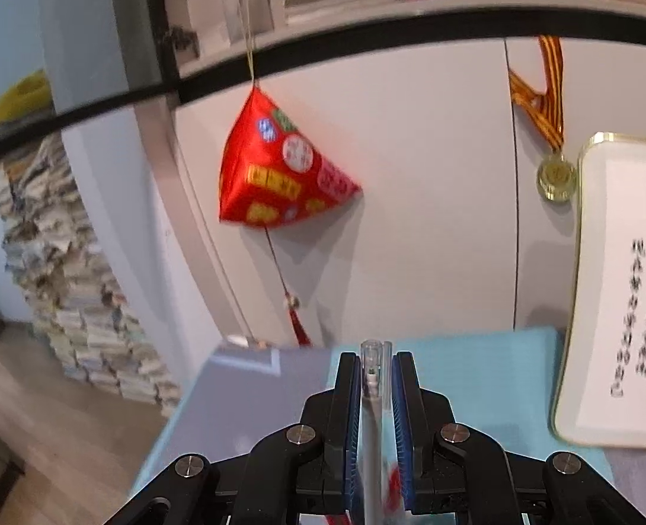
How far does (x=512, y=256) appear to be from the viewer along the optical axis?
515 mm

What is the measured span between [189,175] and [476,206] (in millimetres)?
470

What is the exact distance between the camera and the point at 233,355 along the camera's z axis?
1.456ft

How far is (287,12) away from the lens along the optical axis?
480 millimetres

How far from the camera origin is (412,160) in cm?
48.7

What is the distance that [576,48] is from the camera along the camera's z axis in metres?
0.34

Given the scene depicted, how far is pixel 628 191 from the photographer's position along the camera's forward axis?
0.603ft

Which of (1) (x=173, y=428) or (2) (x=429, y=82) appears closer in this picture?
(1) (x=173, y=428)

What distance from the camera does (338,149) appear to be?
19.91 inches

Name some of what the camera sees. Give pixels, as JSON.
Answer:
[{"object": "clear gel pen", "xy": [375, 445]}]

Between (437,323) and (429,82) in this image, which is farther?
(437,323)

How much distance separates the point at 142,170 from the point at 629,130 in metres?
0.75

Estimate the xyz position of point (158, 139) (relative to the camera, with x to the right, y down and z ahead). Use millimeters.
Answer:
(-279, -202, 542)

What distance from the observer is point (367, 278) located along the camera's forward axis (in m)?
0.61

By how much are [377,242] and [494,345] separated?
0.27 m

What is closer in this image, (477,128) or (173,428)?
(173,428)

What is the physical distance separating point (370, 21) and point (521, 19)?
20.9 centimetres

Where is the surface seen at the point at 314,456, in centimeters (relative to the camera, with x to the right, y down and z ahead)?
(-0.3, 4.5, 7.6)
